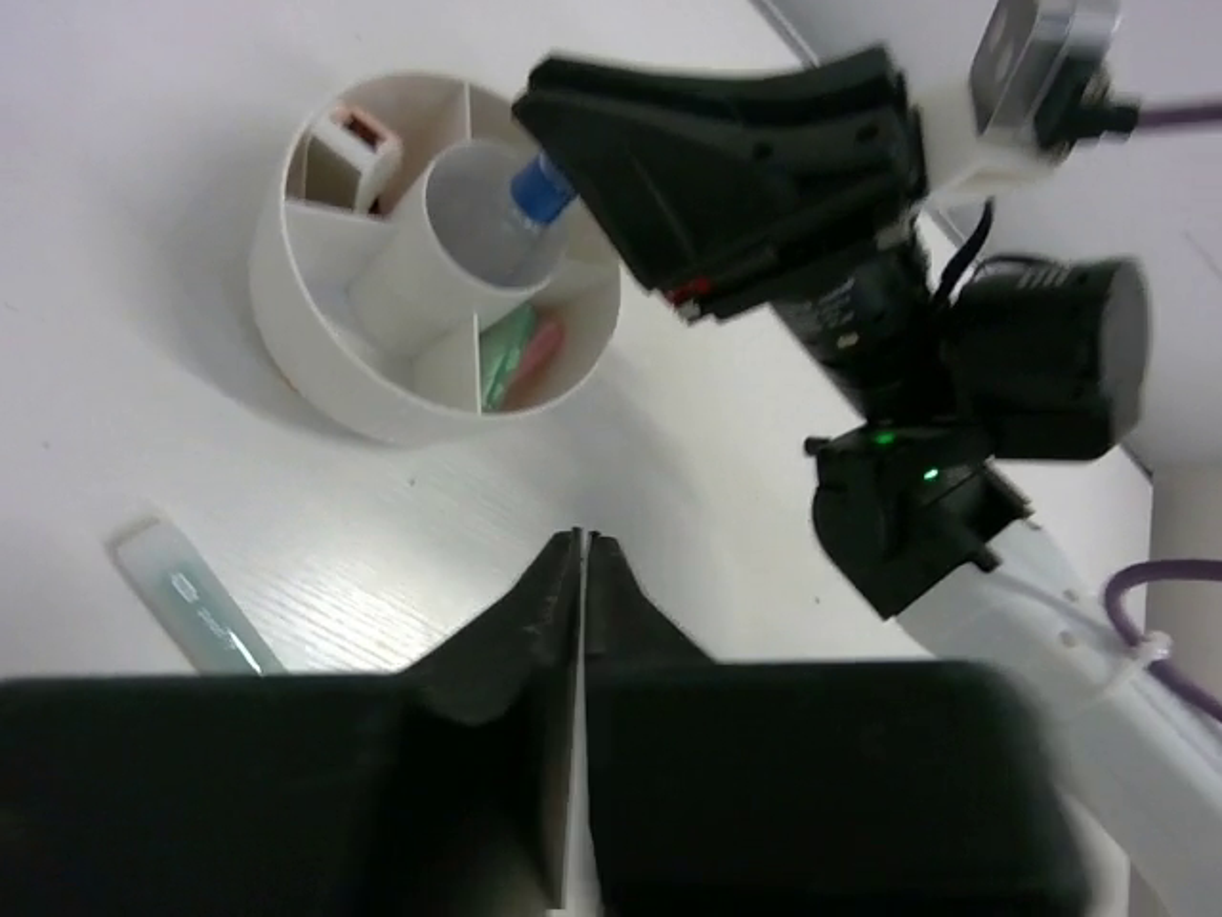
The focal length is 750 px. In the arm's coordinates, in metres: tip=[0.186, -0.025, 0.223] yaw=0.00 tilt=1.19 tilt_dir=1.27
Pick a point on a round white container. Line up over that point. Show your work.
Round white container: at (319, 354)
Spot straight below the gripper: (300, 595)
Gap right in the image ≈ -0.017 m, after correcting for the viewing angle (in raw pixels, the point is right of the landing spot)
Gap up in the image ≈ 0.086 m
Image right, in the arm's axes = (cos(yaw), sin(yaw)) = (cos(0.00), sin(0.00)) = (1.000, 0.000)
Image up, in the arm's axes = (-sin(yaw), cos(yaw)) = (0.000, 1.000)
Move = gap right · image right + gap up · image up = -0.017 · (1.000, 0.000) + 0.086 · (0.000, 1.000) = (-0.017, 0.086) m
Target = tip + move = (0.186, -0.025) + (-0.017, 0.086) = (0.169, 0.061) m
Distance to move = √((-0.017)² + 0.086²) = 0.088 m
Lined up already (within 0.02 m)? 0.088 ≥ 0.02, so no
